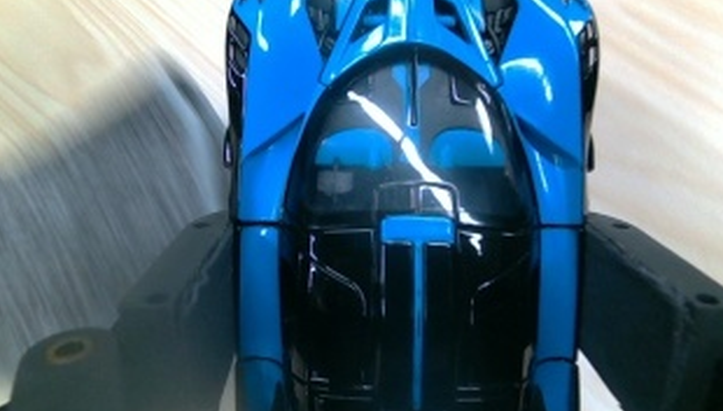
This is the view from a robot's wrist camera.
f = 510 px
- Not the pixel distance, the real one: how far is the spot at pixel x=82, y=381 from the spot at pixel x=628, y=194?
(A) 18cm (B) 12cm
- (A)
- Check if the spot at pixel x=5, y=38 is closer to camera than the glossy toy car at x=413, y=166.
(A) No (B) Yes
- (A)
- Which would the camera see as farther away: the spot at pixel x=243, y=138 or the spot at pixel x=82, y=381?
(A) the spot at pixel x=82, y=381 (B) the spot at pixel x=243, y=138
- (B)
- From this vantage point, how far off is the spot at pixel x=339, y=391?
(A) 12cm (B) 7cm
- (B)
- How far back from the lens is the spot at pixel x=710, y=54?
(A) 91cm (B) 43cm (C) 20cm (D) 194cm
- (C)
